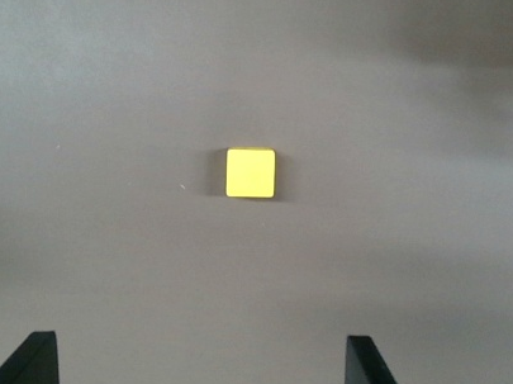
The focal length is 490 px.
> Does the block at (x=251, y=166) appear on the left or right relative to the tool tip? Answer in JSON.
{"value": "right"}
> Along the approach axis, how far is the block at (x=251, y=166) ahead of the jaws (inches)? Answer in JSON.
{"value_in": 13.9}
